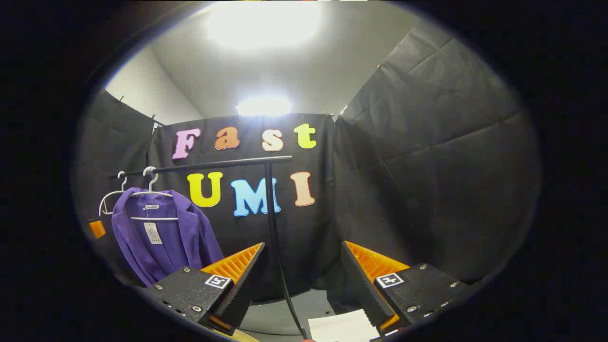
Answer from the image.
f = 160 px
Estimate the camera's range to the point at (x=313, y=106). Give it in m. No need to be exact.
Looks like 3.35 m.
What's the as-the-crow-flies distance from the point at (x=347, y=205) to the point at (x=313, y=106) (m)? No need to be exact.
3.14 m or so.
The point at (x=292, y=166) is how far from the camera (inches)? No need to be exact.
It's about 50 in away.
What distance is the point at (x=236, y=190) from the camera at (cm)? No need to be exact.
The depth is 111 cm.
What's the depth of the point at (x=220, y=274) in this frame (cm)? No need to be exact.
Close to 7 cm.
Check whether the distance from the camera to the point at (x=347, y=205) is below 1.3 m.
yep
